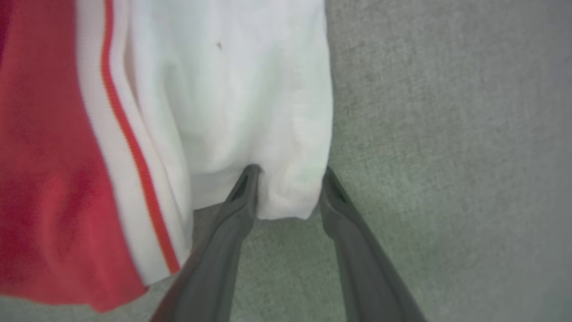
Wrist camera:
Which is the closer of the two, point (411, 265) or point (410, 94)?
Answer:
Point (410, 94)
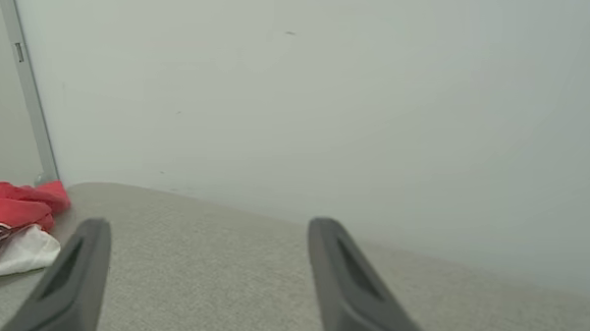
Which is the closer of the two, point (448, 7) or point (417, 229)?
Answer:
Point (448, 7)
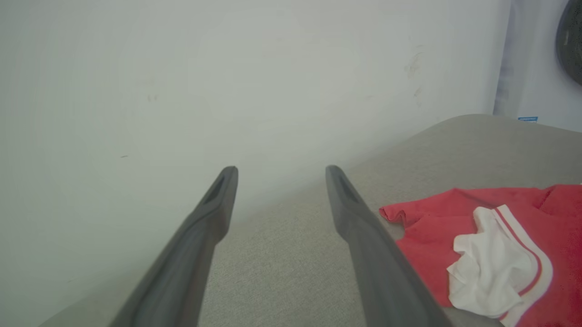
Which is the closer of the two, point (303, 71) or point (406, 106)?
Answer:
Point (303, 71)
